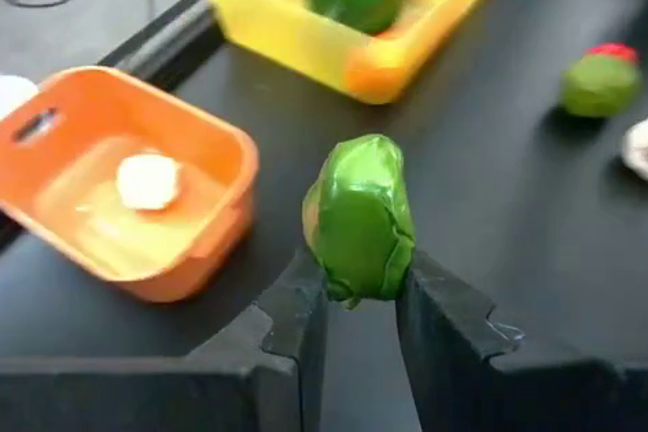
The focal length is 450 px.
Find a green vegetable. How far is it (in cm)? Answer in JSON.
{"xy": [354, 206], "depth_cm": 8.7}
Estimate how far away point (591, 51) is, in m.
0.378
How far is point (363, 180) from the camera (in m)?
0.088
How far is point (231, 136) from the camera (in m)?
0.253
